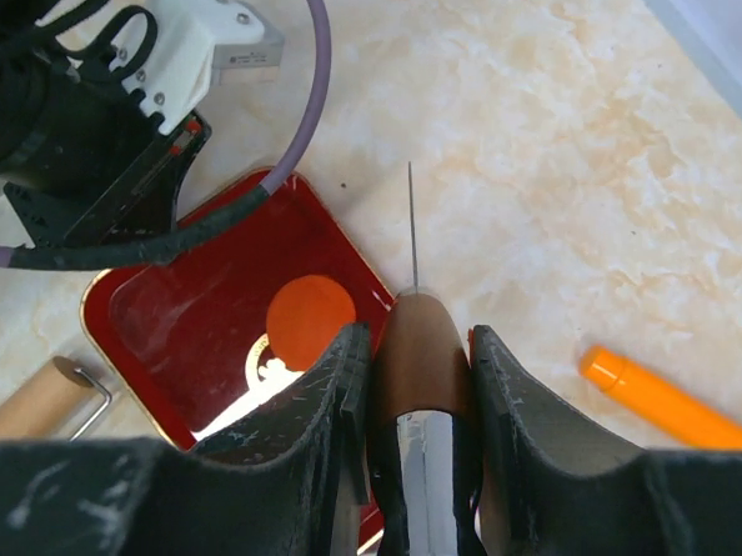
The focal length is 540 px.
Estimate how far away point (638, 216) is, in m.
0.419
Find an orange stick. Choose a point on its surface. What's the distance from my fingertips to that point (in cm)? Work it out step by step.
Where the fingertips would meet: at (424, 334), depth ≈ 14.9 cm
Orange stick: at (693, 424), depth ≈ 37.5 cm
Ahead = object depth - fingertip depth = 37.5 - 14.9 = 22.6 cm
Right of the fingertips ≈ 18.2 cm
Down from the fingertips ≈ 9.4 cm
Total distance = sqrt(ahead^2 + right^2 + down^2) = sqrt(22.6^2 + 18.2^2 + 9.4^2) = 30.5 cm
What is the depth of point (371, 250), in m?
0.385
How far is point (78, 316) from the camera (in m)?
0.351
